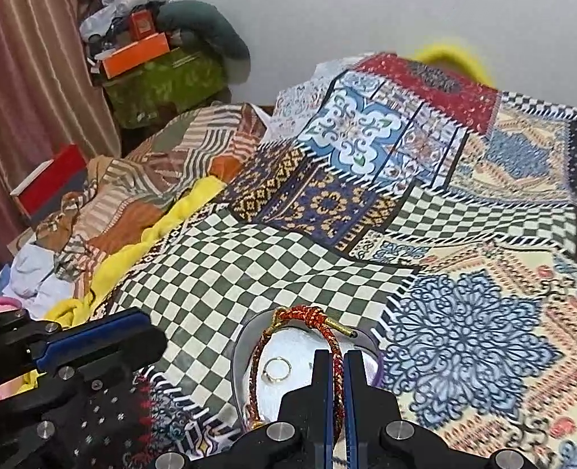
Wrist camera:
Going by depth from the camera, is the point at (362, 205) the nearer one relative to the point at (219, 9)? Answer yes or no.
Answer: Yes.
Given 3000 millimeters, is the point at (174, 74) nearer the camera than that? Answer yes or no.
Answer: Yes.
Compute the norm of the vector from the point at (515, 325) to the point at (278, 272). Answer in a sentence.
Answer: My estimate is 206 millimeters.
Tell me how far into the scene the point at (515, 325) sits, measured from the camera. Tell me briefly.
Answer: Around 206 millimeters.
In this picture, how far from the camera is the point at (41, 333)? Tell me briefly.
Answer: Close to 123 millimeters.
